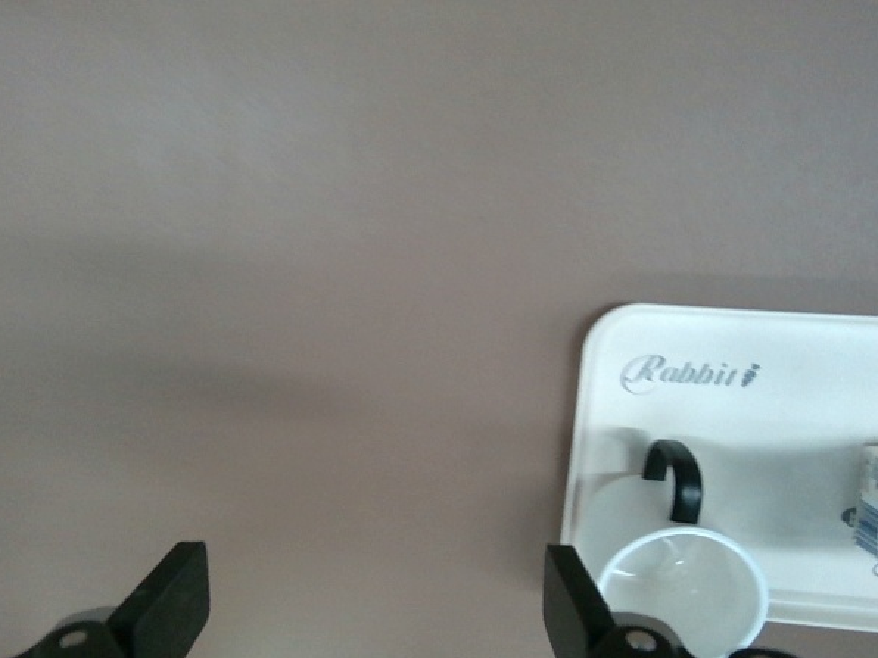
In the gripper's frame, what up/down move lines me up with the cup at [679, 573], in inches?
4.5 in down.
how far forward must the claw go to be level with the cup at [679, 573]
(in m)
0.238 m.
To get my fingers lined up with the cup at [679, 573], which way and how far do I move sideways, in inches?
8.1 in to the right.
